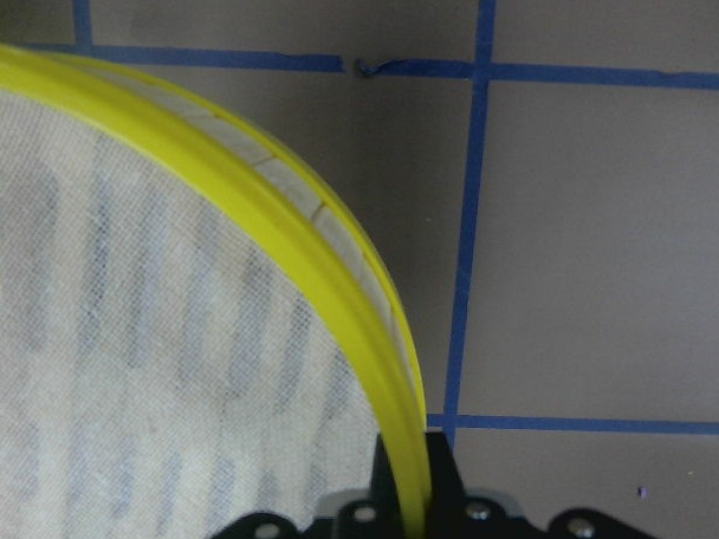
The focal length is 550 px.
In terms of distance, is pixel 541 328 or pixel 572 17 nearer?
pixel 572 17

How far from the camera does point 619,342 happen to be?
14.78 inches

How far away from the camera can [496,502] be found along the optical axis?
115 millimetres

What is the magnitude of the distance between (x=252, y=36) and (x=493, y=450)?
32.7 centimetres

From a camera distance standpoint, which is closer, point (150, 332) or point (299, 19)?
point (150, 332)

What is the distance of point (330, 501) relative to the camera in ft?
0.43

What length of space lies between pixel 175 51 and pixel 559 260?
0.904 ft

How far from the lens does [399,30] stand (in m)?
0.32

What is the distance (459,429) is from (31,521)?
0.903 ft

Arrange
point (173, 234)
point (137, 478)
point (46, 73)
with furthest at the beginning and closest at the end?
point (137, 478)
point (173, 234)
point (46, 73)

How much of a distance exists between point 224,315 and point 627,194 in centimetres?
28.3

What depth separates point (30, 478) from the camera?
0.651 feet

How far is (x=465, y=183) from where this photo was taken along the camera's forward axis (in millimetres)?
347

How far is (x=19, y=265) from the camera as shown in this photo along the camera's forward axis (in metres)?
0.18

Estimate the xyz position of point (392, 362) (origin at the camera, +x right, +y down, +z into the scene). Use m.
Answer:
(0.007, 0.020, 0.118)

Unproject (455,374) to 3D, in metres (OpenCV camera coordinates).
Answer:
(0.068, 0.074, 0.385)

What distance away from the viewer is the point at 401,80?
33.0 cm

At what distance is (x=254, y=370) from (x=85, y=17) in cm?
26.6

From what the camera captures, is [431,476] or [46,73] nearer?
[46,73]

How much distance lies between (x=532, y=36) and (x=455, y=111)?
2.44 inches

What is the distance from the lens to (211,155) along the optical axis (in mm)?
109

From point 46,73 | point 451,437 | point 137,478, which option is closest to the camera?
point 46,73

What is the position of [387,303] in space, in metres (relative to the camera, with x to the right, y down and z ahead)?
(0.007, 0.009, 0.138)
